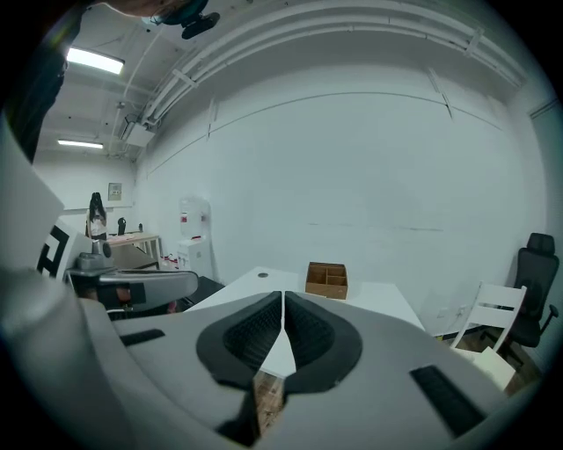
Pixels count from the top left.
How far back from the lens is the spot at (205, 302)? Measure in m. 0.497 m
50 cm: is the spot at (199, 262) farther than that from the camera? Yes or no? yes
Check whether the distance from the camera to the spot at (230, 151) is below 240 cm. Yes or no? yes
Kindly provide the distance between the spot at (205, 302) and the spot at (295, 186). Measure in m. 0.920 m
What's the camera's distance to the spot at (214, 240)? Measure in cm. 137.4 cm
